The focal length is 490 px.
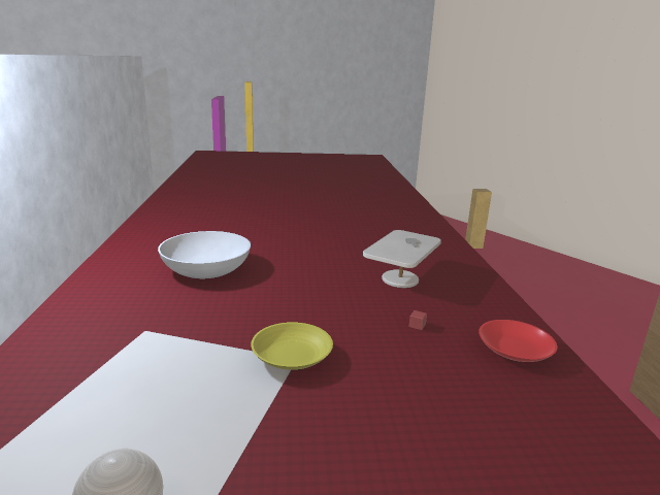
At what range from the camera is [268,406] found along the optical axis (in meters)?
0.585

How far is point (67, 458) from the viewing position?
499 mm

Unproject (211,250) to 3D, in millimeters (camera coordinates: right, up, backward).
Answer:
(-242, -5, -1001)

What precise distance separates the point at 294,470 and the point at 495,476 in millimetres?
205

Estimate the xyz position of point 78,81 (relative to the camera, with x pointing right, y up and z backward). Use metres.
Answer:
(-0.716, 0.472, -1.395)

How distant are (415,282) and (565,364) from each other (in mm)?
301

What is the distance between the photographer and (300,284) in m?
0.907

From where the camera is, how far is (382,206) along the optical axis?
1.412 metres

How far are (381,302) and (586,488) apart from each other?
1.388 feet

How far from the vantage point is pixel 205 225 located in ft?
3.934

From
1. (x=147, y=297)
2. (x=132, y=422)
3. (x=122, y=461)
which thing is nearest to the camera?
(x=122, y=461)

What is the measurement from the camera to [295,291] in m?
0.878

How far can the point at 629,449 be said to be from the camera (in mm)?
543

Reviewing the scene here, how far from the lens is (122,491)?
0.390m

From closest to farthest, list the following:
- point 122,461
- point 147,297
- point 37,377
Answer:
1. point 122,461
2. point 37,377
3. point 147,297

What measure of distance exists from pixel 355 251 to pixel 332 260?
0.077 meters

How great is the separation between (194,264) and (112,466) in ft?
1.569

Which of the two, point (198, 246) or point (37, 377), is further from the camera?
point (198, 246)

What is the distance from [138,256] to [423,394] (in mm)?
659

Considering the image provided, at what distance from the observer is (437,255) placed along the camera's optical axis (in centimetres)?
107.1

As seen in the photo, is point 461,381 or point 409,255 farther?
point 409,255

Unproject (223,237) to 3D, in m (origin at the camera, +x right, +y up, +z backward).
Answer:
(-0.220, 0.020, -1.006)

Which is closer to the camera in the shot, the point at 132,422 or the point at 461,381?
the point at 132,422
